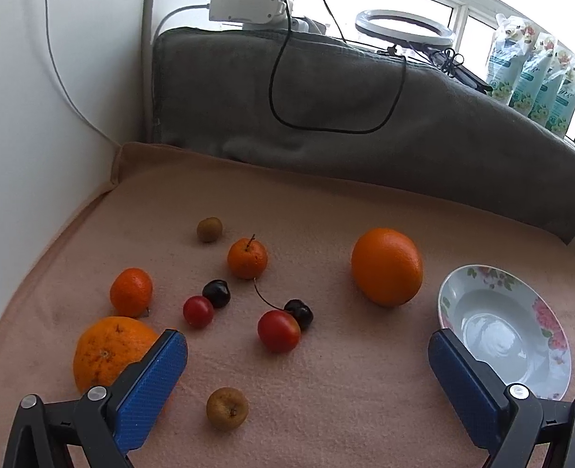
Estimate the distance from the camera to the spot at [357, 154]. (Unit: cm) That's 35.5 centimeters.
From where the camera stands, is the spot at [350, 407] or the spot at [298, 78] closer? Looks like the spot at [350, 407].
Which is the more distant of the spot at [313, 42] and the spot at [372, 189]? My answer is the spot at [372, 189].
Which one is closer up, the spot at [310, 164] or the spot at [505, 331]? The spot at [505, 331] is nearer the lens.
